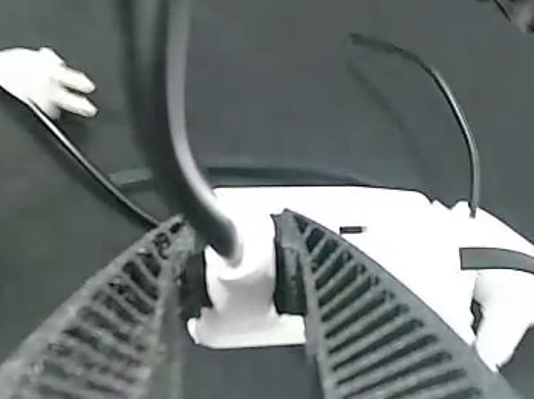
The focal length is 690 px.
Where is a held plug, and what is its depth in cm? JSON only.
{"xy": [234, 295], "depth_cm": 12.3}
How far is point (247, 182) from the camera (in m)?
0.28
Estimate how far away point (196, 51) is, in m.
0.32
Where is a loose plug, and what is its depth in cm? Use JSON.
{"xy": [20, 74], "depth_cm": 26.4}
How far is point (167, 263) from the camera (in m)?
0.11
